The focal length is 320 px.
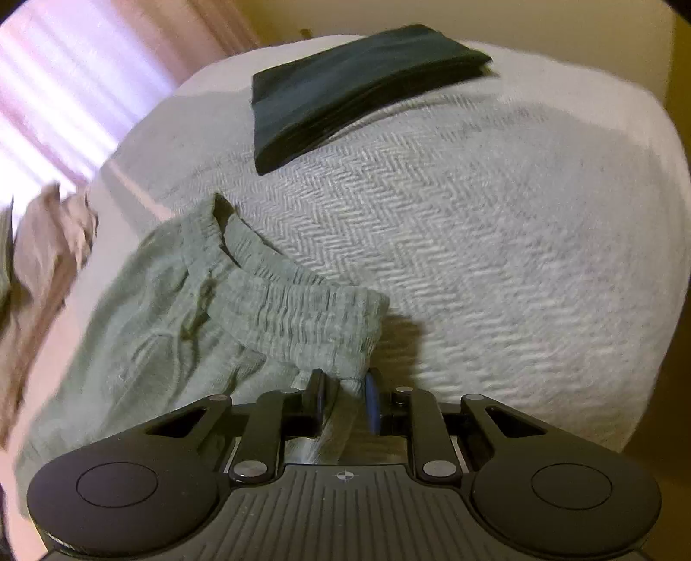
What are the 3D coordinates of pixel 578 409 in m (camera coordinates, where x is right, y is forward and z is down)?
(0.151, 0.152, 0.069)

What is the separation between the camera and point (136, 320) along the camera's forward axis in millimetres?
289

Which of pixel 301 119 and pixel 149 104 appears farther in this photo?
pixel 149 104

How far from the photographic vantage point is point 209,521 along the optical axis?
4.2cm

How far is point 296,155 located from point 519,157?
0.257 meters

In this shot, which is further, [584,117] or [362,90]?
[362,90]

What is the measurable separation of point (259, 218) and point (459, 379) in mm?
263

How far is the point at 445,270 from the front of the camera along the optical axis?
0.230m

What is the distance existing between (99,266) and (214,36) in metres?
1.724

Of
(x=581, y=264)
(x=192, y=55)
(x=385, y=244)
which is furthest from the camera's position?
(x=192, y=55)

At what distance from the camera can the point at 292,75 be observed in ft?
1.485

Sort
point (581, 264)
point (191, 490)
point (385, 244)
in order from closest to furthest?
point (191, 490) < point (581, 264) < point (385, 244)

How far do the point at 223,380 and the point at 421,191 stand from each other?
0.224 meters

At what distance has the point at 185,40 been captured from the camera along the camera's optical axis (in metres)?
1.238

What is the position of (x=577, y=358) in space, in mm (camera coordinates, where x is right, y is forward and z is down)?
(155, 164, 38)

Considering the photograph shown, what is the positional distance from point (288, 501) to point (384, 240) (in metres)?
0.237

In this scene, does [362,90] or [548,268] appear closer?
[548,268]

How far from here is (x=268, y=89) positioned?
466mm

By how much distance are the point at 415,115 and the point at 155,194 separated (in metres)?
0.461

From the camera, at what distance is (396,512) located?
4.6cm

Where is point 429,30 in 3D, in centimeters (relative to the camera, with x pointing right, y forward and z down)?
(15.1, 37.9, -44.3)

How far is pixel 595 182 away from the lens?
18.9 cm

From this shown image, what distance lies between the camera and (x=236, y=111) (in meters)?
0.507
